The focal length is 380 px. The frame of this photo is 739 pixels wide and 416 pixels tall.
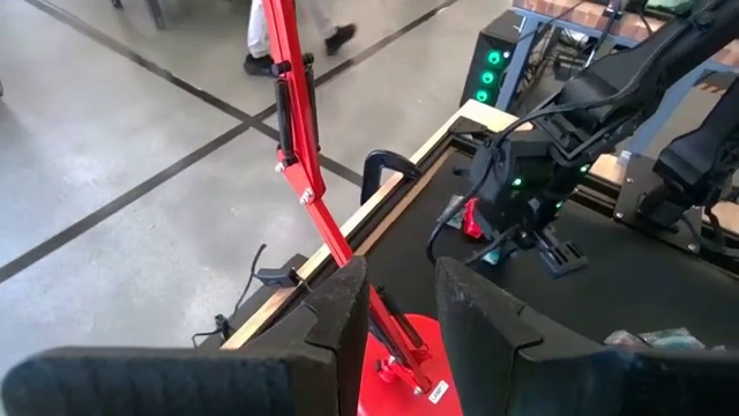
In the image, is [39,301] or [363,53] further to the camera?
[363,53]

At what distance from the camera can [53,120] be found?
207.0 centimetres

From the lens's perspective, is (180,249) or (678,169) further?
(180,249)

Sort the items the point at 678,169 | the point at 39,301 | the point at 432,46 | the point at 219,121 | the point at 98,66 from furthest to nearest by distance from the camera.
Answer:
the point at 432,46 → the point at 98,66 → the point at 219,121 → the point at 39,301 → the point at 678,169

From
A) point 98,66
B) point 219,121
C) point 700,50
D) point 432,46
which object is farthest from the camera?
point 432,46

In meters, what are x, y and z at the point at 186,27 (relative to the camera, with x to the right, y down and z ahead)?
(-1.477, -1.463, 2.950)

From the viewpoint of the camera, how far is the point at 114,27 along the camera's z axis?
2.871 metres

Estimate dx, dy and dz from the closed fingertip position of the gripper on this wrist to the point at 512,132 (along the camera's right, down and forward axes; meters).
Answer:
(0.130, -0.097, 0.262)

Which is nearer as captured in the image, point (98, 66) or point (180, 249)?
point (180, 249)

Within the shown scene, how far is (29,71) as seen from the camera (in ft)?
7.846

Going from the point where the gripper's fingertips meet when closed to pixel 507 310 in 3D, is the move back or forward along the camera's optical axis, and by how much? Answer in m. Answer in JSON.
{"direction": "back", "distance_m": 0.038}

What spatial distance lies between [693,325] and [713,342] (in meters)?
0.026

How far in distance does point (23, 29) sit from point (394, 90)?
9.136ft

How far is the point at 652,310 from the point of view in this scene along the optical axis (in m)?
0.511

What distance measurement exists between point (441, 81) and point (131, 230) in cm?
210.7

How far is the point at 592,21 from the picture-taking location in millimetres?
1335

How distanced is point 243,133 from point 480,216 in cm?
191.1

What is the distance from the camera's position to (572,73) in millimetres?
2345

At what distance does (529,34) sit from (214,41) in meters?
2.336

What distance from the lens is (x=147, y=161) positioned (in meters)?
1.905

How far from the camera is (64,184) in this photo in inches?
69.39

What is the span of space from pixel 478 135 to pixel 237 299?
1.106 metres

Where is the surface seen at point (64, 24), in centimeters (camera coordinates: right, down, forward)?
(-236.6, -142.9, 284.2)

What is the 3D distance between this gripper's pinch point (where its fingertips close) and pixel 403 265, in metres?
0.434

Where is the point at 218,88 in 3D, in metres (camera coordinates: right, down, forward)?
(-0.986, -0.789, 2.397)

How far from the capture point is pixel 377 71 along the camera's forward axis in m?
2.684

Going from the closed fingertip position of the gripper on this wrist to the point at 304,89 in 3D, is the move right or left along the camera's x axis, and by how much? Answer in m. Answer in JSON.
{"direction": "left", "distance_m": 0.059}
